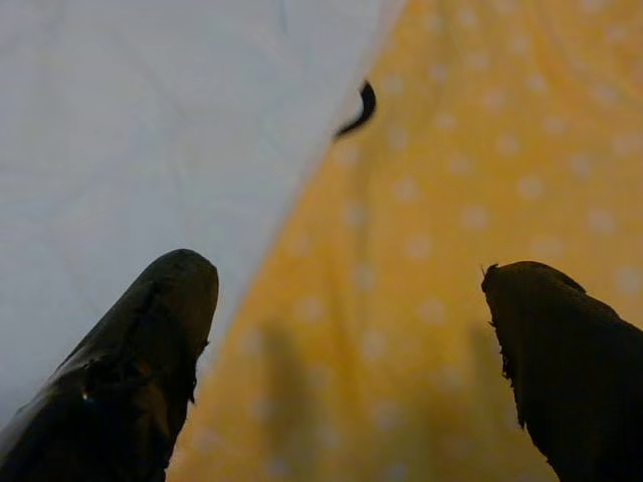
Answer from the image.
What's the depth of the spot at pixel (420,208) in this frame in meters? Roughly is fine. Reply in plain English.
The distance between the camera and the spot at pixel (420,208) comes out to 0.18 meters.
Give me the range from the camera to the spot at pixel (373,378). Use meters. Roughly is fine. Reply in plain English.
The spot at pixel (373,378) sits 0.15 meters from the camera.
Farther one, the spot at pixel (72,363) or the spot at pixel (223,184)? Reply in plain English.
Looking at the spot at pixel (72,363) and the spot at pixel (223,184), the one further back is the spot at pixel (223,184).
So how far is the spot at pixel (420,208) from the spot at pixel (373,378) in meters? Roughly is fine. Reply in plain English.
From the spot at pixel (420,208) to the spot at pixel (373,378) it is 0.07 meters.
For this image, determine the depth of the spot at pixel (504,212). Use meters. Roughly is fine. Reply in plain English.
From the viewpoint of this photo, the spot at pixel (504,212) is 0.18 meters away.
How far does the spot at pixel (339,74) lie from the point of view of this shot in meters? Roughly is fine. Reply in plain English.
The distance between the camera and the spot at pixel (339,74) comes out to 0.23 meters.
